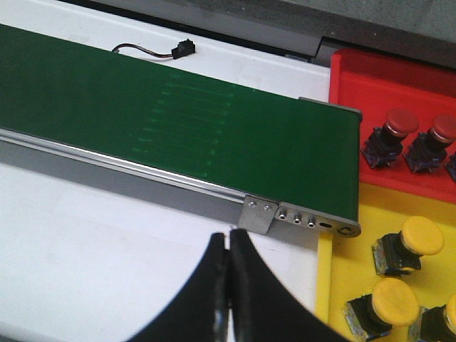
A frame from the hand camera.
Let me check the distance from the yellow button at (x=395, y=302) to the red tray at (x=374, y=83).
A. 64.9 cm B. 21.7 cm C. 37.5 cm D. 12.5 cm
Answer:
C. 37.5 cm
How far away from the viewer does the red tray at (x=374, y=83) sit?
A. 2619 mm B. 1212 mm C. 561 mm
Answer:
C. 561 mm
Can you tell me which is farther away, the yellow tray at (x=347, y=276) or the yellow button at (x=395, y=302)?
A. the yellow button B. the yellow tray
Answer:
B. the yellow tray
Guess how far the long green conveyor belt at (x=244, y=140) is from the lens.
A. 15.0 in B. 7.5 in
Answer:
A. 15.0 in
